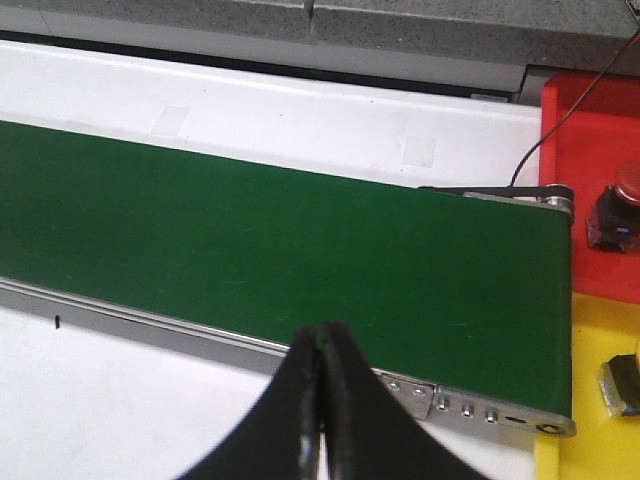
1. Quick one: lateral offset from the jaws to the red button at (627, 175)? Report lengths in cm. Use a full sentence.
The side offset from the fingertips to the red button at (627, 175) works out to 22.5 centimeters right.
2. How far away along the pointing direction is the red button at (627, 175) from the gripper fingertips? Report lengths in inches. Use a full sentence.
The fingertips would come level with the red button at (627, 175) after a forward move of 10.4 inches.
